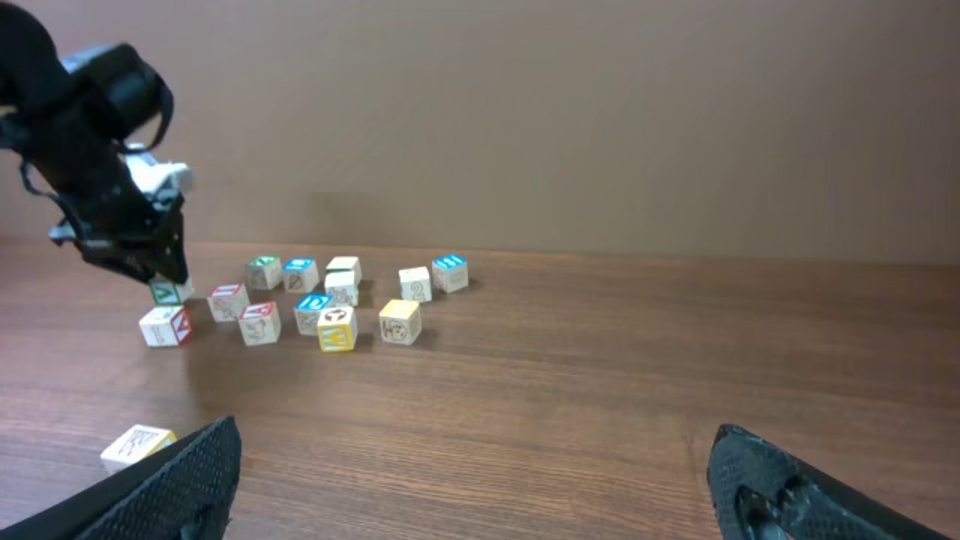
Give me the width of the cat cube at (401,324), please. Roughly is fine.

The physical width of the cat cube at (401,324) comes out to 4 centimetres.

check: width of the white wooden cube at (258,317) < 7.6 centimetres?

Yep

